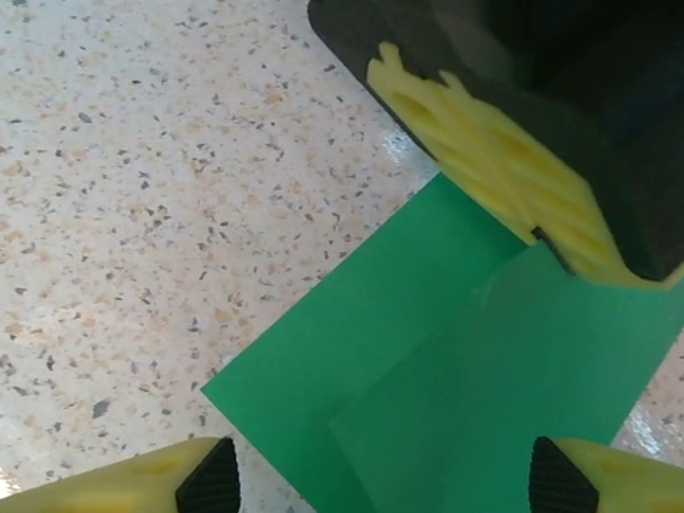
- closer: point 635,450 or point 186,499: point 186,499
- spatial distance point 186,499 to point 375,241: 4.6 inches
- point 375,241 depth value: 7.1 inches
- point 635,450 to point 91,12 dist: 9.1 inches
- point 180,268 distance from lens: 6.8 inches
